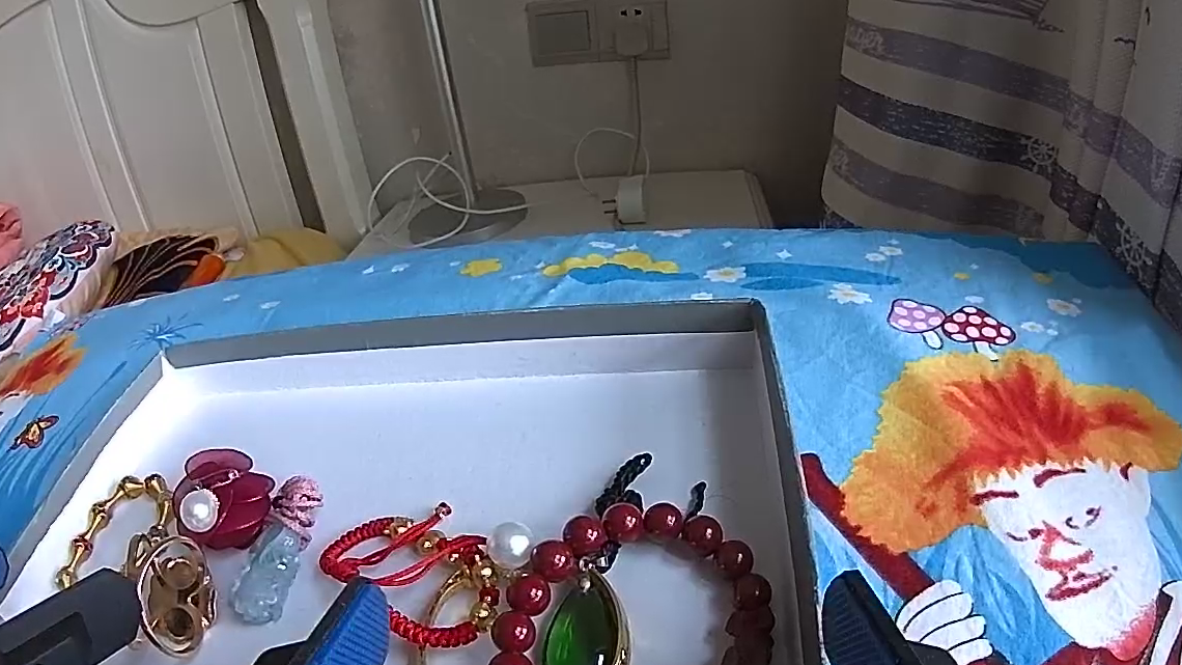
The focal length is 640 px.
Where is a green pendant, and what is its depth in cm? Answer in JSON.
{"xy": [579, 649], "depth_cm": 16.0}
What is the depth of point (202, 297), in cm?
36.6
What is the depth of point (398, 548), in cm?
19.8
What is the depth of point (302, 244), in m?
0.790
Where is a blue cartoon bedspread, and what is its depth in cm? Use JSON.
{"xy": [1045, 486], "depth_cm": 19.1}
